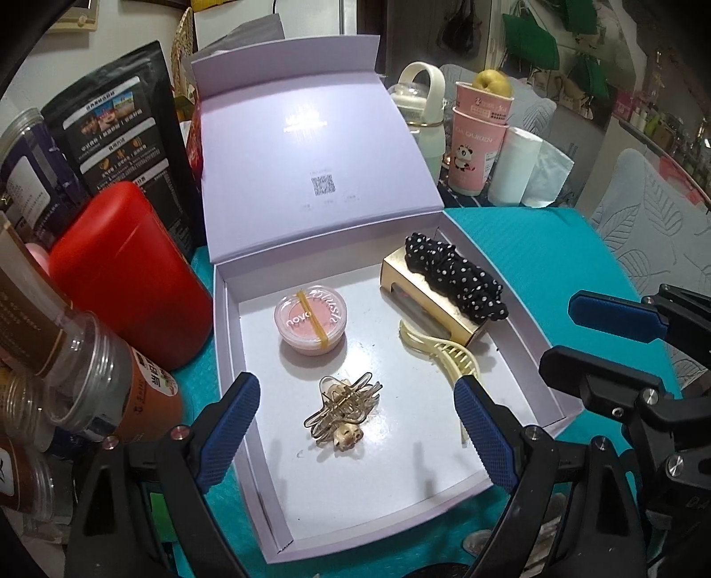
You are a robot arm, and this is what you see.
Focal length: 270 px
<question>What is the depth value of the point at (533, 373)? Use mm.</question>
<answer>Approximately 179 millimetres.</answer>
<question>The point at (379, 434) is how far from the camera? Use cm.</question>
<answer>Approximately 18.1 centimetres.</answer>
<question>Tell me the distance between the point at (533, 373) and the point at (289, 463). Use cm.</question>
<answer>Approximately 19.9 centimetres.</answer>
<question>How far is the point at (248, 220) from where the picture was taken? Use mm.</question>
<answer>Approximately 213 millimetres.</answer>
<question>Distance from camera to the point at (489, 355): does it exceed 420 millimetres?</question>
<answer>No.</answer>
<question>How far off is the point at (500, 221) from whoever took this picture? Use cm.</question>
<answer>Approximately 32.6 centimetres.</answer>
